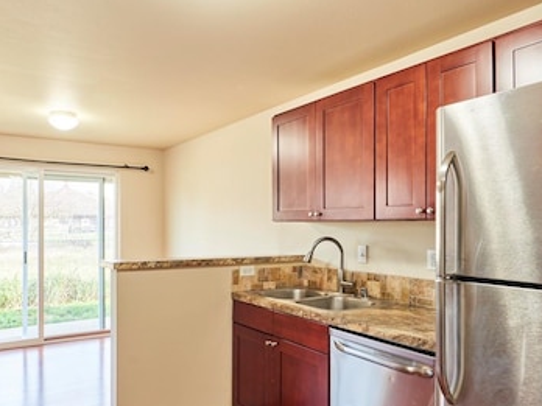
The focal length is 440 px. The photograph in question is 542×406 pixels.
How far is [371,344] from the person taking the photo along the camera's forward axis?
195cm

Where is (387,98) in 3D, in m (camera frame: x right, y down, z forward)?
(0.59, -0.53, 2.36)

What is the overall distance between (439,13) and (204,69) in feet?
4.60

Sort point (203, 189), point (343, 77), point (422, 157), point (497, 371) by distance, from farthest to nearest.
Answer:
point (203, 189)
point (343, 77)
point (422, 157)
point (497, 371)

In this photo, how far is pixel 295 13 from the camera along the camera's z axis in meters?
2.19

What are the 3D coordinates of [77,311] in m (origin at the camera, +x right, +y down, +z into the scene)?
(-2.34, 1.32, 4.99)

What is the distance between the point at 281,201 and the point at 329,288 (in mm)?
704

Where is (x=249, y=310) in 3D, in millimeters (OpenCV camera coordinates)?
(-143, 696, 2766)

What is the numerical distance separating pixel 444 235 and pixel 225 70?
1.95 m

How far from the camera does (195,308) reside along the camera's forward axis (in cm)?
277

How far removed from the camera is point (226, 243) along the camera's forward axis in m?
4.46

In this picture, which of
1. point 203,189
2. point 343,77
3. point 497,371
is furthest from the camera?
point 203,189

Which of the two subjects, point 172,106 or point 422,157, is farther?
point 172,106

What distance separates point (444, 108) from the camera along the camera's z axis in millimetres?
1553

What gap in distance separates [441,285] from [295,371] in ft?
3.95

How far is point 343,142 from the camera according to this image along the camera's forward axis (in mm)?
2611

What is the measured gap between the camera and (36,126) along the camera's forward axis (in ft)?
14.1

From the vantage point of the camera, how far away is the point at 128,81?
3.08 metres

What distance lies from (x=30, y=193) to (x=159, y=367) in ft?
10.4

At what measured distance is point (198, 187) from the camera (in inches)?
194

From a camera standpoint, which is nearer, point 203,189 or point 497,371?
point 497,371

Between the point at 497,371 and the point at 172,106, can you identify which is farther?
the point at 172,106

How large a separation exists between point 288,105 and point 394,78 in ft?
4.88
